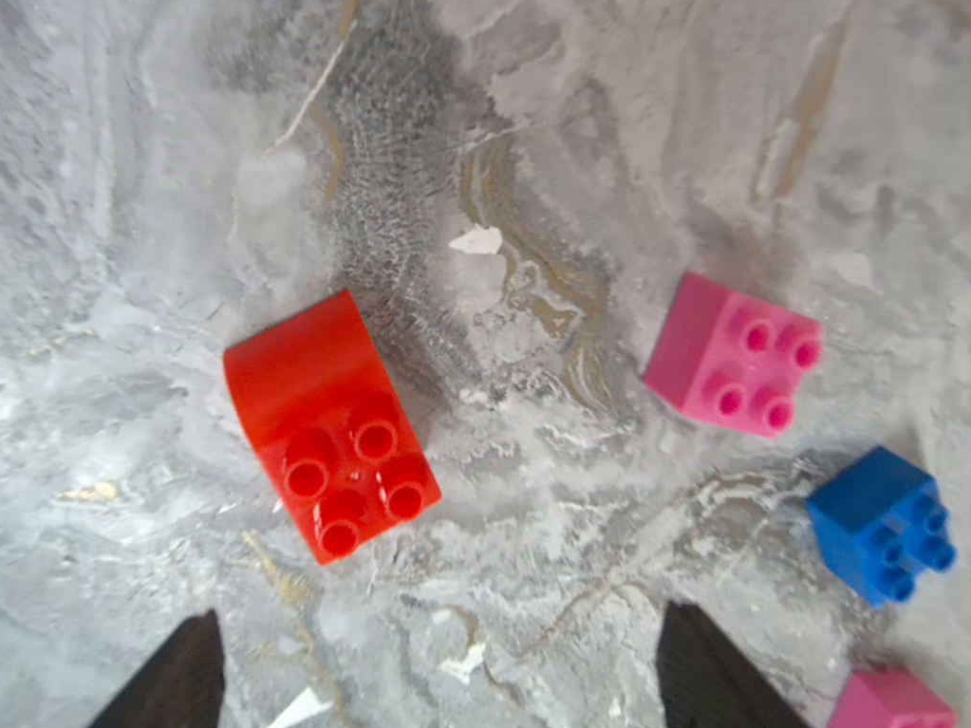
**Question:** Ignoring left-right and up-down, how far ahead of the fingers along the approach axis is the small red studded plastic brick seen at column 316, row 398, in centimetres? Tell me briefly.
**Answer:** Estimated 4.5 cm.

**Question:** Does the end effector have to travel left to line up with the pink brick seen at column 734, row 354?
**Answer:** nope

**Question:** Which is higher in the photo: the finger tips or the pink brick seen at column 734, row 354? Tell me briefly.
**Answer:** The pink brick seen at column 734, row 354 is higher in the photo.

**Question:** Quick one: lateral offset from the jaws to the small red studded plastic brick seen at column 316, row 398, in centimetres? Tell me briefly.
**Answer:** 2.6 cm left, roughly.

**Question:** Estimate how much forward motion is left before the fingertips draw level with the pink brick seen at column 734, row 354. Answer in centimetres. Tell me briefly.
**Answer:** 6.9 cm ahead.

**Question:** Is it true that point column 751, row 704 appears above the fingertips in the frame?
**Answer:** Nope.

